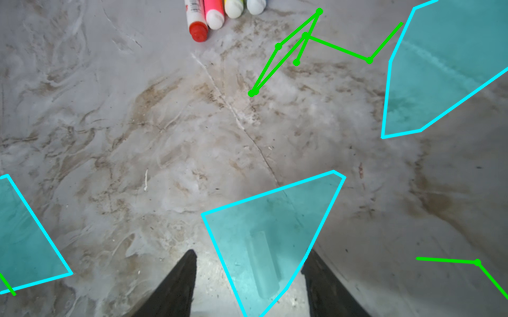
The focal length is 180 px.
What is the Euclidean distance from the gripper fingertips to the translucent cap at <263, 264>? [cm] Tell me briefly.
The distance from the fingertips to the translucent cap at <263, 264> is 4.3 centimetres.
